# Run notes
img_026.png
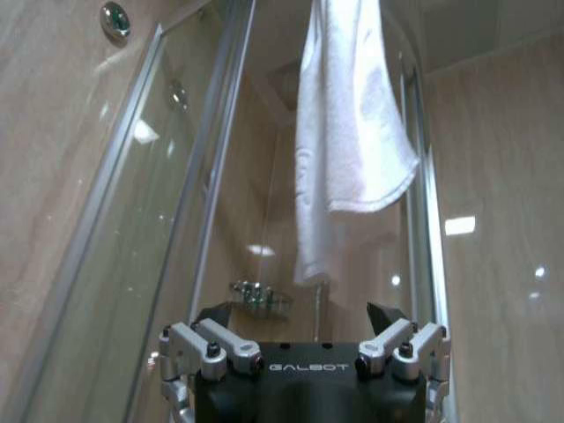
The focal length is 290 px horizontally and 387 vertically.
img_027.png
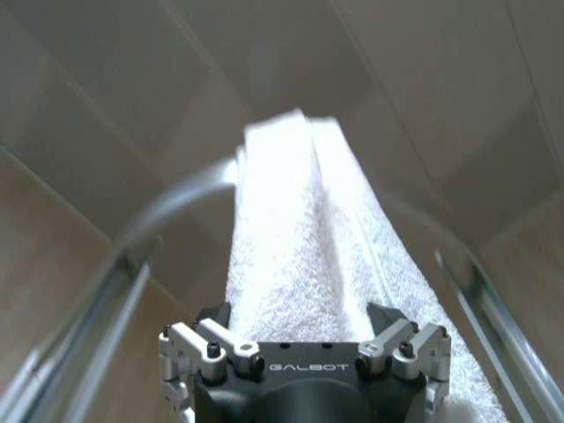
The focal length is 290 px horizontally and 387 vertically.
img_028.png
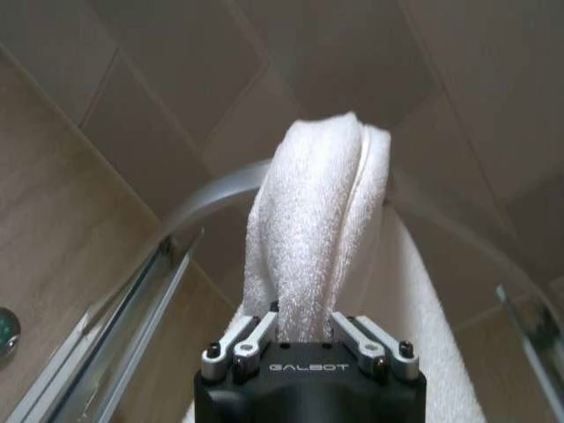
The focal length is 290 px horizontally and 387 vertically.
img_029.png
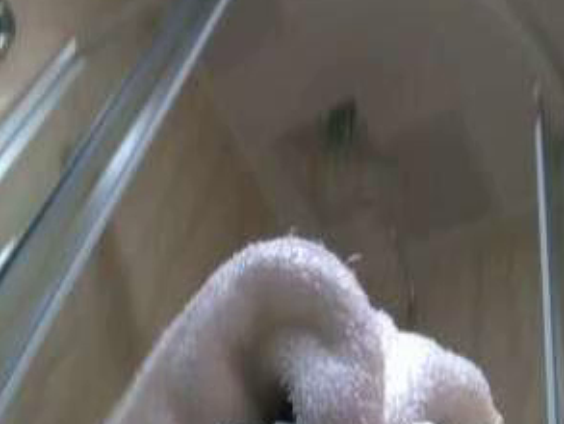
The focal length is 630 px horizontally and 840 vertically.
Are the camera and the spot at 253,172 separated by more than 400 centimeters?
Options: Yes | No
No
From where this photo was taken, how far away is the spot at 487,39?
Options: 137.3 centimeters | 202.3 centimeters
137.3 centimeters
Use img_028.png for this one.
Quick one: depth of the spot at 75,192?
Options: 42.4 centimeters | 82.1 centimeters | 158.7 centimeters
82.1 centimeters
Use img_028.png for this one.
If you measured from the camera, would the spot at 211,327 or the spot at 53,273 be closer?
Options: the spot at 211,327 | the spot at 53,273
the spot at 53,273
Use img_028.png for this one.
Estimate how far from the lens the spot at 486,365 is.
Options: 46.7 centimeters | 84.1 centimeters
84.1 centimeters
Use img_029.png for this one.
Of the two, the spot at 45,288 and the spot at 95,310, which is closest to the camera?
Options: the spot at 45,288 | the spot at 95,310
the spot at 45,288
